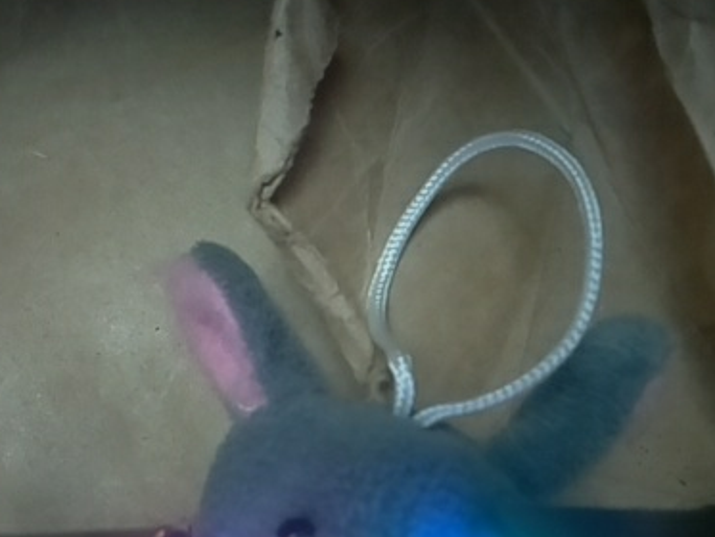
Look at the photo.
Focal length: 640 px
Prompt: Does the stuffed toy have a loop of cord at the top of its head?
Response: Yes, a pale braided cord forms a loop at the top of its head.

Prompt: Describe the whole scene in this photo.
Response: A grey plush toy with long ears, one showing a pink lining, is at the bottom of the view, with a pale braided cord loop above its head. Behind it is a brown, creased, paper-like surface with a torn or folded edge. The lighting is dim, with a blue glow on the toy near the bottom.

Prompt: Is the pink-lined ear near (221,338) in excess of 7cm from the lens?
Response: yes

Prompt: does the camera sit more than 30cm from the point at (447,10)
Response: no

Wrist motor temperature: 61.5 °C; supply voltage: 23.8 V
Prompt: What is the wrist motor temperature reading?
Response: The wrist motor temperature is 61.5 °C.

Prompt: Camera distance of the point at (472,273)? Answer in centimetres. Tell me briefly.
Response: I'd say 9.6cm.

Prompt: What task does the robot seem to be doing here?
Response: Possibly picking up or placing a plush toy.

